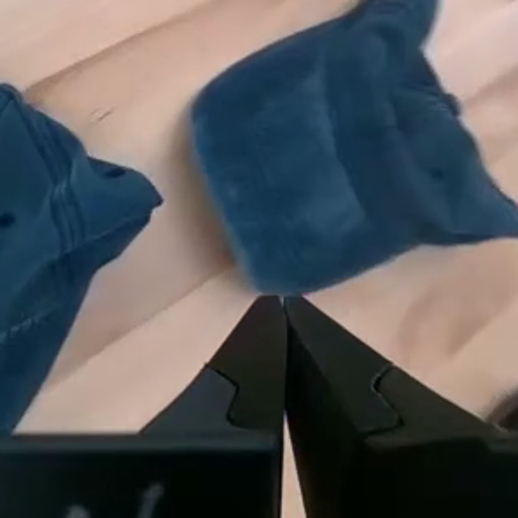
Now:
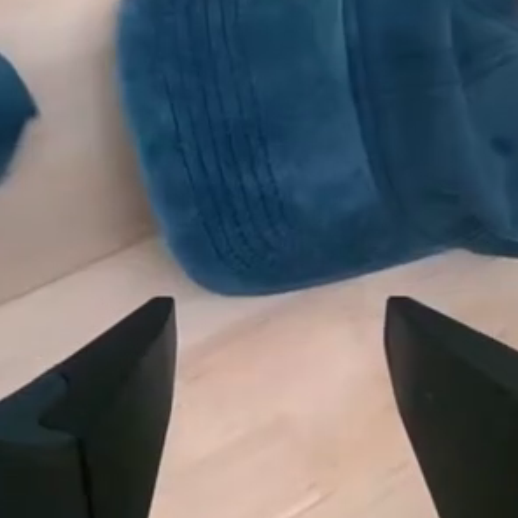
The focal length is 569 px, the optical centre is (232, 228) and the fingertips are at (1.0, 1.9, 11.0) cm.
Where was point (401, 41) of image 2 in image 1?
[364, 125]
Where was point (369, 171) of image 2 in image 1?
[358, 204]
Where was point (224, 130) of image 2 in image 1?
[268, 195]
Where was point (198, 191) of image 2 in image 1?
[257, 234]
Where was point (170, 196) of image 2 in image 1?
[243, 239]
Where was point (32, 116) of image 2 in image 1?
[159, 204]
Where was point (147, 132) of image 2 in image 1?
[224, 203]
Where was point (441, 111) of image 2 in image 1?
[395, 161]
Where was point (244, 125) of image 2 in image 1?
[280, 190]
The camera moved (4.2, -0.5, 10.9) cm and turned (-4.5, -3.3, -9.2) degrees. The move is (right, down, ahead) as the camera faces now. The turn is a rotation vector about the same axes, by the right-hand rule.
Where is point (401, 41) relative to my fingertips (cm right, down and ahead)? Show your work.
Match in image 1: (364, 125)
Lens distortion: small
With the camera's turn undone = (364, 125) rotated by (4.5, 3.3, 9.2) degrees = (420, 102)
Shift in y = 102 - 41 = 61 px
Pixels from centre = 102 - 228 = -126 px
Depth = (focal length * move down - pixels from centre * move ahead) / shift = (569 * (-0.5) - (-126) * 10.9) / 61 = (-284.5 - (-1373.4)) / 61 = 1088.9 / 61 = 17.9 cm
Right of the camera = (x - centre x) * depth / focal length = (401 - 232) * 17.9 / 569 = 5.3 cm
Down from the camera = (y - centre y) * depth / focal length = (41 - 228) * 17.9 / 569 = -5.9 cm
Offset = (right, down, depth) - fingertips = (5.3, -5.9, 17.9) - (1.0, 1.9, 11.0) = (4.3, -7.8, 6.9) cm
If I closed now, would that point be between the fingertips? no
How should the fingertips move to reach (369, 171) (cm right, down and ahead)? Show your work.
Match in image 1: (358, 204)
Lens distortion: small
With the camera's turn undone = (358, 204) rotated by (4.5, 3.3, 9.2) degrees = (399, 182)
Shift in x = 399 - 369 = 30 px
Pixels from centre = 399 - 232 = 167 px
Depth = (focal length * move right - pixels from centre * move ahead) / shift = (569 * 4.2 - 167 * 10.9) / 30 = (2389.8 - 1820.3) / 30 = 569.5 / 30 = 19.0 cm
Right of the camera = (x - centre x) * depth / focal length = (369 - 232) * 19.0 / 569 = 4.6 cm
Down from the camera = (y - centre y) * depth / focal length = (171 - 228) * 19.0 / 569 = -1.9 cm
Offset = (right, down, depth) - fingertips = (4.6, -1.9, 19.0) - (1.0, 1.9, 11.0) = (3.6, -3.8, 8.0) cm
If I closed now, would that point be between the fingertips? no
